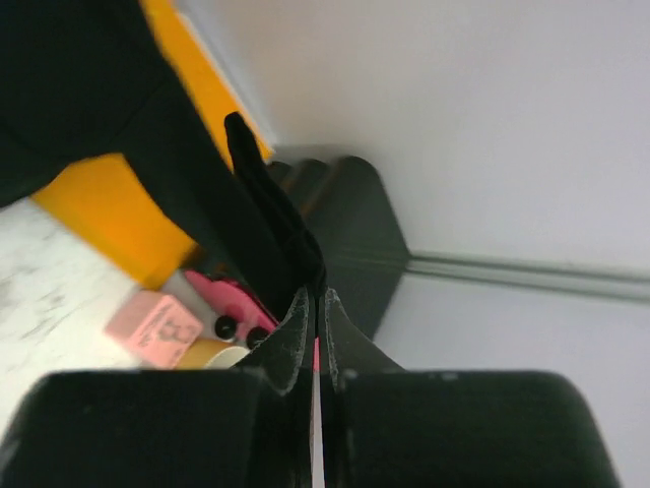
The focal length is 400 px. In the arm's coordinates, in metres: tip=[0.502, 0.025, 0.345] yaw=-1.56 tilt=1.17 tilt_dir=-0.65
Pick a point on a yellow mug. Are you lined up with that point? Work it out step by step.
Yellow mug: pixel (203, 353)
Where the gripper would land if lowered vertically: (272, 294)
Offset right in the image ≈ 0.139 m (measured in the arm's xy plane; from this camera angle, the point appears left of the landing spot)
Offset up in the image ≈ -0.103 m
Image right, in the arm's axes = (cos(yaw), sin(yaw)) = (cos(-1.56), sin(-1.56)) = (0.011, -1.000)
Image up, in the arm's axes = (-sin(yaw), cos(yaw)) = (1.000, 0.011)
Move = offset right × image right + offset up × image up = 0.139 × (0.011, -1.000) + (-0.103) × (1.000, 0.011) = (-0.101, -0.140) m
Target = tip + move = (0.502, 0.025) + (-0.101, -0.140) = (0.401, -0.115) m
Distance to move = √((-0.101)² + (-0.140)²) = 0.173 m
Lined up (within 0.02 m)? 0.173 ≥ 0.02, so no
